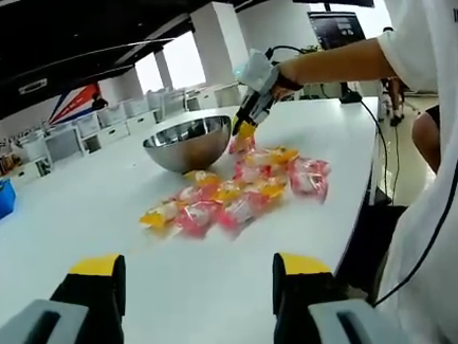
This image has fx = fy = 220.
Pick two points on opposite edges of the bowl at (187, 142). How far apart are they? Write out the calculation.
Physical size ≈ 15.9 cm
Opposite edges: (150, 156), (229, 136)
Size in pixels = √((229 - 150)² + (156 - 136)²) = 81 px
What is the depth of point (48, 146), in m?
1.987
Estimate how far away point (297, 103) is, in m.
0.878
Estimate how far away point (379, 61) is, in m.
0.309
